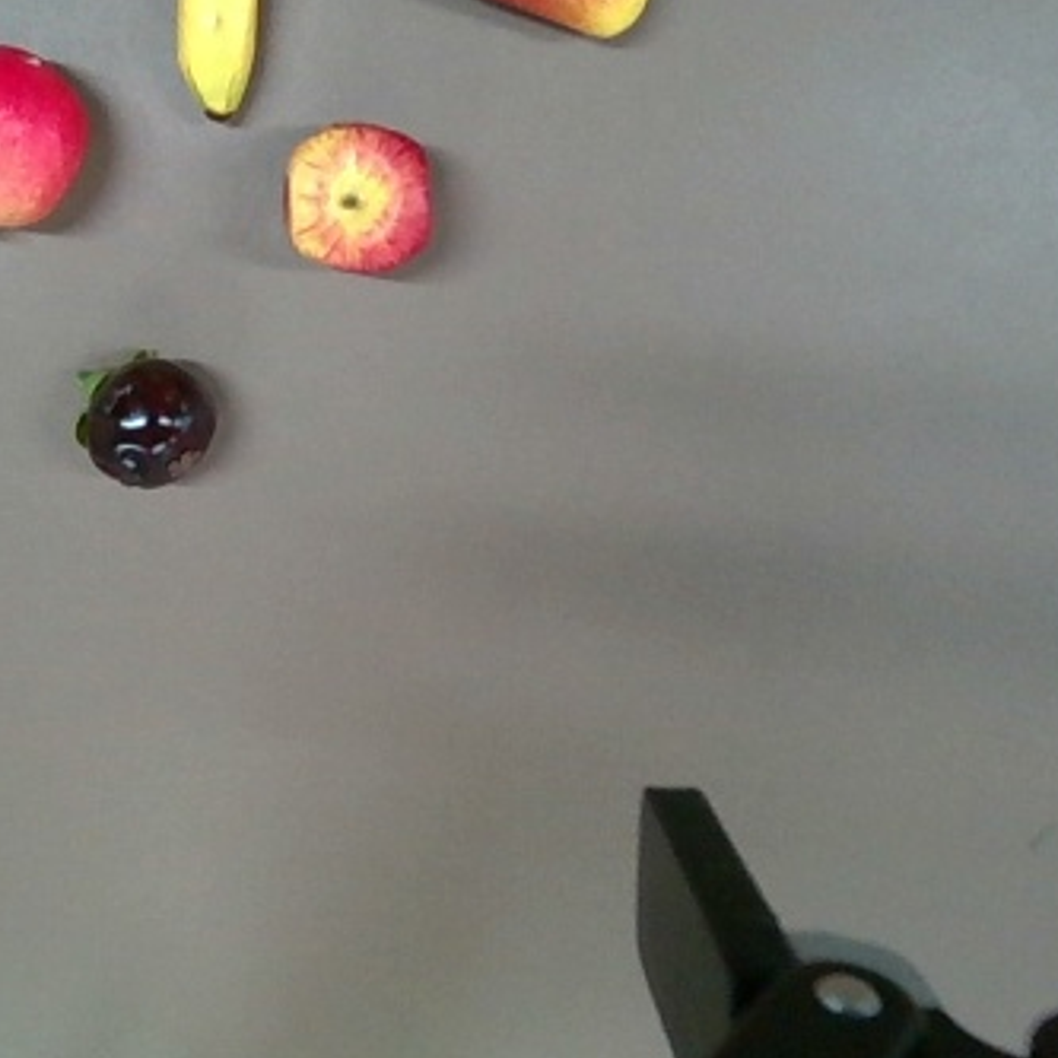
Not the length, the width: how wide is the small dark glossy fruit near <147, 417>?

61 millimetres.

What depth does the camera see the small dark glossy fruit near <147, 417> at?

558 millimetres.

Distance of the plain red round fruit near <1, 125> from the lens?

523 millimetres.

